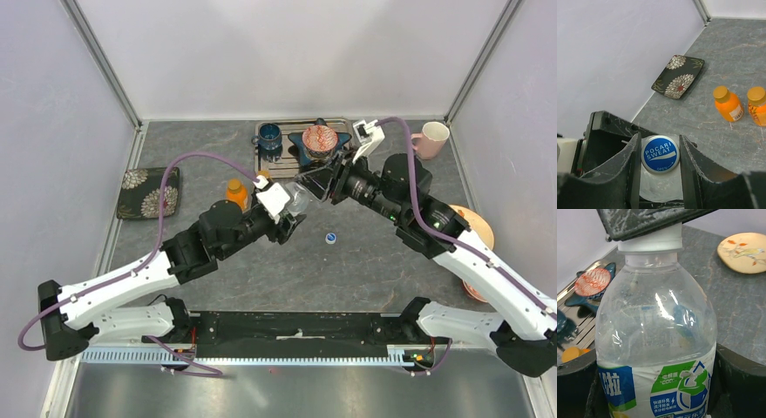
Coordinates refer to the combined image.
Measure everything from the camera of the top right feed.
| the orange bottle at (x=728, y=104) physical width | 6.1 centimeters. |
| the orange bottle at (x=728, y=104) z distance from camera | 48.0 centimeters. |
